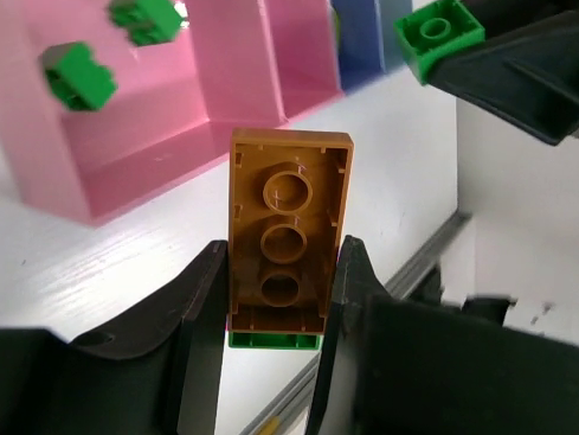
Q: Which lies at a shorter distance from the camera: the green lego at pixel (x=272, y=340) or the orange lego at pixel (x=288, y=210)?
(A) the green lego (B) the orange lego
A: B
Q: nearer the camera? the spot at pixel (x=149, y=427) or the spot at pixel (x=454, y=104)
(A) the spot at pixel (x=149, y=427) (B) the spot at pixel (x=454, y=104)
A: A
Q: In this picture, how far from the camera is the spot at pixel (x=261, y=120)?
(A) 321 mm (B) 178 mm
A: A
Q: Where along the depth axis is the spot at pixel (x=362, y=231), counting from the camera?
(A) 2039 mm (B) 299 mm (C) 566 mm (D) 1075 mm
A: C
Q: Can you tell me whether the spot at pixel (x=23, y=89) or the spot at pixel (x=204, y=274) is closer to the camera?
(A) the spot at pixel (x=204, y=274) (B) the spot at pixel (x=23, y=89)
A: A
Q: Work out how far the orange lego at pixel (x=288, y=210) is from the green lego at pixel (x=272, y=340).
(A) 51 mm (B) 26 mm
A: A
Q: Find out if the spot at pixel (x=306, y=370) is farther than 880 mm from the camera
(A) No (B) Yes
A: A
